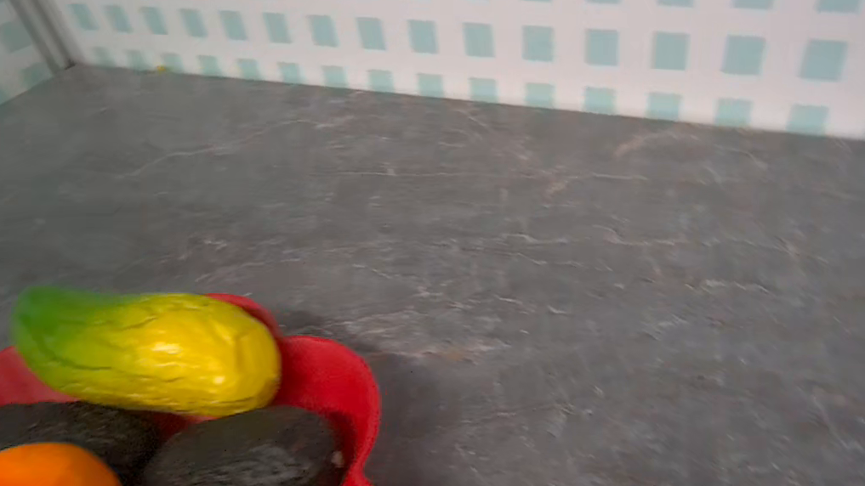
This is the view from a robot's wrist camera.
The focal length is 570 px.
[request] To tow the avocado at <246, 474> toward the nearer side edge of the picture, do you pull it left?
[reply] yes
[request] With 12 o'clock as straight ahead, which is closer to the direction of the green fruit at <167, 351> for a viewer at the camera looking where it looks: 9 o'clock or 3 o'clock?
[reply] 9 o'clock
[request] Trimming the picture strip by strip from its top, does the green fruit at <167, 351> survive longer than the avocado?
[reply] no
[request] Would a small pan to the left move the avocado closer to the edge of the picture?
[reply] no
